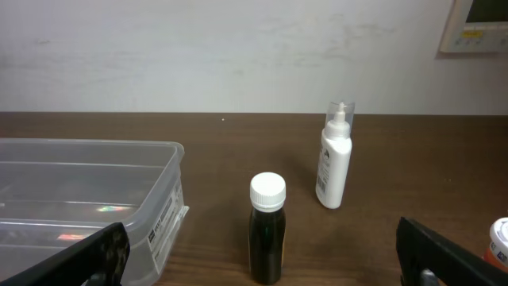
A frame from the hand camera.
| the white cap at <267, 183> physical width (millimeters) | 28 |
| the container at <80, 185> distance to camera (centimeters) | 34.6 |
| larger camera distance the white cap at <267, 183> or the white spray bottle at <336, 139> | white spray bottle |
